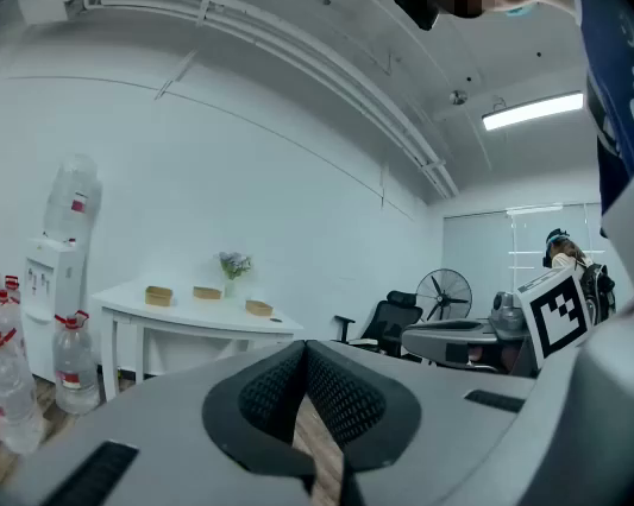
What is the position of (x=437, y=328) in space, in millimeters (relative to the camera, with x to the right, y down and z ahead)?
(131, 81, 169)

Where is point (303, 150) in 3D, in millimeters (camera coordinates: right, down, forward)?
(-115, -993, 1596)

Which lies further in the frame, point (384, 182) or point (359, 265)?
point (384, 182)

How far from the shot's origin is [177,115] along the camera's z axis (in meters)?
0.960

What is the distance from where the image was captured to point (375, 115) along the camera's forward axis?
1.659 metres

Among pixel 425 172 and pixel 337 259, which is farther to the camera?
pixel 425 172

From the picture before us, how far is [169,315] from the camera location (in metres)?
0.528

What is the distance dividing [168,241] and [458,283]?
121.33 inches

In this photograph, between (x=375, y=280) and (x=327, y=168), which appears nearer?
(x=327, y=168)

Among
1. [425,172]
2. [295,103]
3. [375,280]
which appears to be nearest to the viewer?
[295,103]

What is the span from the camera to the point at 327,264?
5.647ft

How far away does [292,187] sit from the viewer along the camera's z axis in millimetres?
1517

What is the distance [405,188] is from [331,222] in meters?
1.674

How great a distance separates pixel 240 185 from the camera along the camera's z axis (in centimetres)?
126.9

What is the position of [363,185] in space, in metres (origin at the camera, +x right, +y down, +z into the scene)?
(0.554, -0.795, 2.043)

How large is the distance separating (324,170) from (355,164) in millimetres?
501

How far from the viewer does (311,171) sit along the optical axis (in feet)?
5.357

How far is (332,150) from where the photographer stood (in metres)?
1.794

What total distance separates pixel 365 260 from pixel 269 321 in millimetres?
1447

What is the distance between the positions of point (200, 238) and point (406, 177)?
296.2cm

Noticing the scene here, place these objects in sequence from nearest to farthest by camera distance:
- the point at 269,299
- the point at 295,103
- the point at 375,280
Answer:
the point at 269,299
the point at 295,103
the point at 375,280

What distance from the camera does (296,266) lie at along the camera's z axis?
153.1 cm

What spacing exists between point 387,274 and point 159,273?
7.743ft
